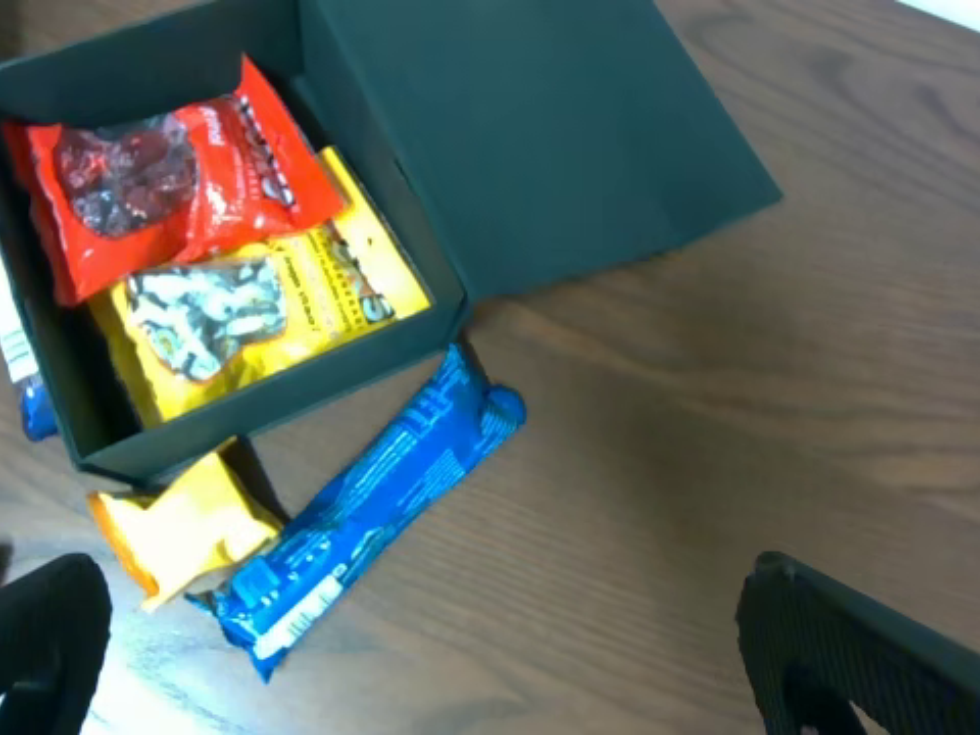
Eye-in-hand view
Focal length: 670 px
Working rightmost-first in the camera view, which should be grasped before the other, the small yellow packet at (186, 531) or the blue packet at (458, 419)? The blue packet.
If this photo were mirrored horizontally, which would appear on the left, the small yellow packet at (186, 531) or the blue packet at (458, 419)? The blue packet.
